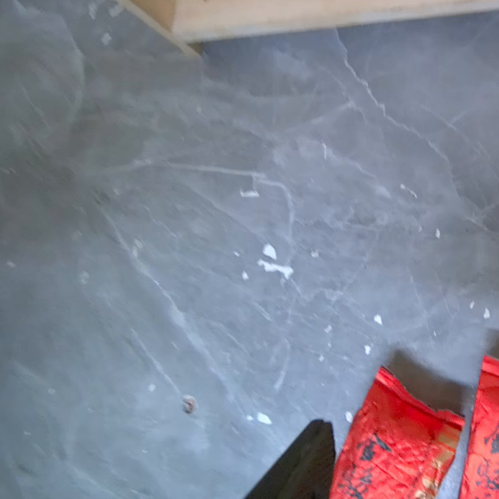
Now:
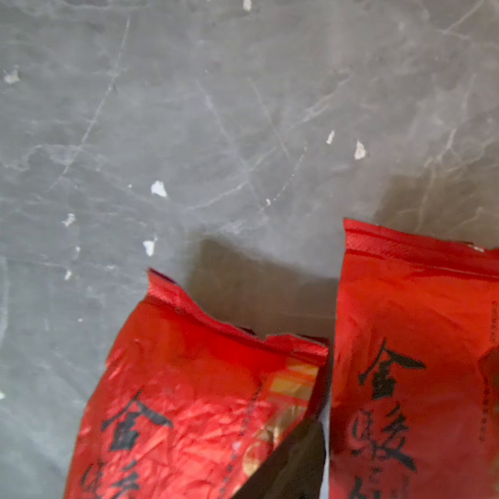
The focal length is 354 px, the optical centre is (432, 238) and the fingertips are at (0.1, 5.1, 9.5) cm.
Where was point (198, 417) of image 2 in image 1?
[403, 449]
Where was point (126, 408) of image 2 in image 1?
[370, 438]
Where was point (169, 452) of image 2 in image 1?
[388, 465]
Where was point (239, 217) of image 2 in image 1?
[418, 340]
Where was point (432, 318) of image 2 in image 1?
out of view
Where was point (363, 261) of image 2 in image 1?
[491, 378]
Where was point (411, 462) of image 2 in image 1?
out of view
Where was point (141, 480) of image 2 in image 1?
[373, 478]
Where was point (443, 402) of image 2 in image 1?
out of view
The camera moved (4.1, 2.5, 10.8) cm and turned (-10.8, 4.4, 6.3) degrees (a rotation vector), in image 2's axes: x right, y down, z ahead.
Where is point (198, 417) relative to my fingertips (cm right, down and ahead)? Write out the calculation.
Match in image 1: (403, 449)
Lens distortion: small
Corrected for the turn = (403, 449) rotated by (10.8, -4.4, -6.3) degrees = (397, 371)
Parallax in x = 397 - 198 = 199 px
Pixels from centre = 397 - 432 = -35 px
Depth = (focal length × move right - pixels from centre × move ahead) / parallax = (354 × 4.1 - (-35) × 10.8) / 199 = (1451.4 - (-378)) / 199 = 1829.4 / 199 = 9.2 cm
Right of the camera ≈ -6.1 cm
Down from the camera ≈ 4.4 cm
From the fingertips = (right, down, depth) - fingertips = (-6.1, 4.4, 9.2) - (0.1, 5.1, 9.5) = (-6.2, -0.7, -0.3) cm
Would the fingertips close on that exact spot? no
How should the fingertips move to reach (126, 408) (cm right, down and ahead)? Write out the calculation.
Match in image 1: (370, 438)
Lens distortion: small
Corrected for the turn = (370, 438) rotated by (10.8, -4.4, -6.3) degrees = (365, 366)
Parallax in x = 365 - 126 = 239 px
Pixels from centre = 365 - 432 = -67 px
Depth = (focal length × move right - pixels from centre × move ahead) / parallax = (354 × 4.1 - (-67) × 10.8) / 239 = (1451.4 - (-723.6)) / 239 = 2175 / 239 = 9.1 cm
Right of the camera ≈ -7.9 cm
Down from the camera ≈ 4.1 cm
From the fingertips = (right, down, depth) - fingertips = (-7.9, 4.1, 9.1) - (0.1, 5.1, 9.5) = (-8.0, -1.0, -0.4) cm
Would the fingertips close on that exact spot? no
